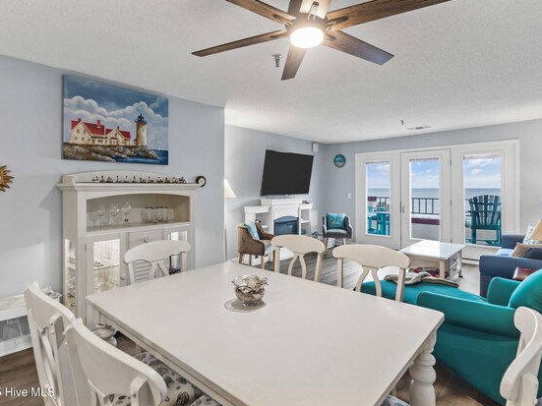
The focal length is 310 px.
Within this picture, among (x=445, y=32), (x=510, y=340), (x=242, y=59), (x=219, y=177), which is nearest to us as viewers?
(x=510, y=340)

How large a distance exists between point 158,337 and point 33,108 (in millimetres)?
2597

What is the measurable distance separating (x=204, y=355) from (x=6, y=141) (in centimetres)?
269

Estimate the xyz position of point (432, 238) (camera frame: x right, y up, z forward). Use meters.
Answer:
(3.25, -0.71, 6.15)

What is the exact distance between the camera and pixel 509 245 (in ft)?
14.5

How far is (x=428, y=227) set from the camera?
624 cm

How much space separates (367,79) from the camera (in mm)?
3045

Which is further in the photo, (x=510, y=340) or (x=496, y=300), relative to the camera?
(x=496, y=300)

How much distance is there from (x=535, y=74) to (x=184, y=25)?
3.18 meters

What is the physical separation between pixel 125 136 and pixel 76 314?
1747 millimetres

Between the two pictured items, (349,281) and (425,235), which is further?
(425,235)

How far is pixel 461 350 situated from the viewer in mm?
1897

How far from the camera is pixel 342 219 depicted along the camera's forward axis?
6377mm

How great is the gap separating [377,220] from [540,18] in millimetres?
5168

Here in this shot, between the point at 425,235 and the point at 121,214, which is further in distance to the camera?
the point at 425,235

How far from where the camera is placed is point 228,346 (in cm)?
116

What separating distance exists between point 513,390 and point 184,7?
7.42 ft

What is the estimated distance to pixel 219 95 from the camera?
3599mm

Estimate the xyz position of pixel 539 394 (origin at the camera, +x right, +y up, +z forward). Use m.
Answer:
(1.55, -1.10, 1.75)

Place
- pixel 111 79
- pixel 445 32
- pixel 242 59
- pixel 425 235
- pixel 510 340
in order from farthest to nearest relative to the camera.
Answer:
1. pixel 425 235
2. pixel 111 79
3. pixel 242 59
4. pixel 445 32
5. pixel 510 340

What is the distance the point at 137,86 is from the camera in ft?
10.9

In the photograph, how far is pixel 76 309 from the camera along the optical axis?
276cm

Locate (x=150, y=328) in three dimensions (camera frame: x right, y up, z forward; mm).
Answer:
(-504, -526, 1319)
